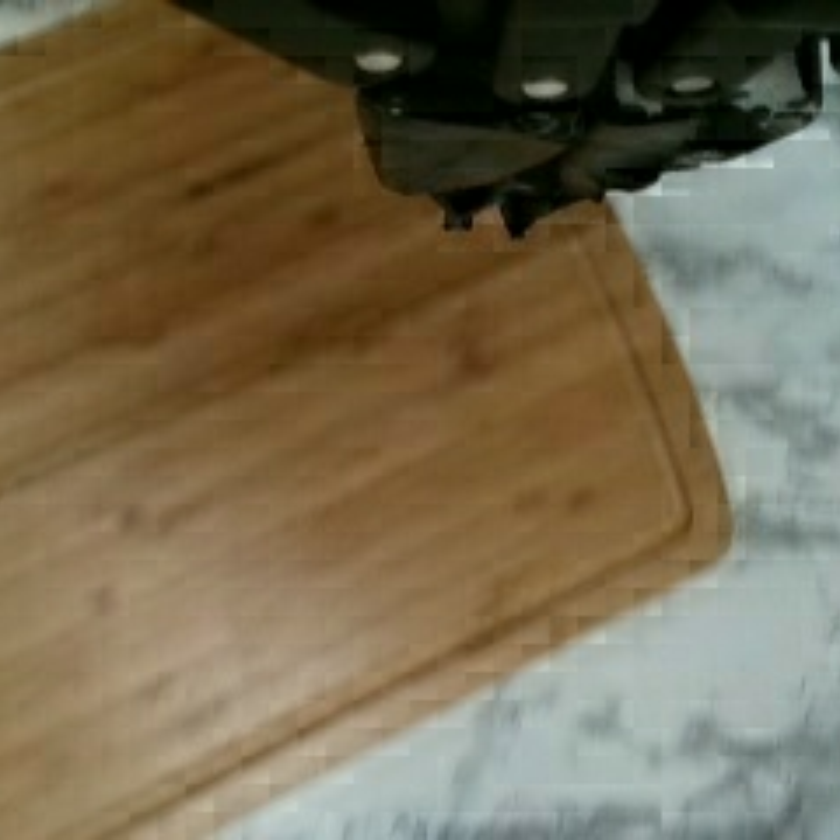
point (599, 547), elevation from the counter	1.5 cm
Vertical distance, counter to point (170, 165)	1.7 cm
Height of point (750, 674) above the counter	0.0 cm
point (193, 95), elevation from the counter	1.7 cm
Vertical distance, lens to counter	41.0 cm
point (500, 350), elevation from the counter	1.7 cm
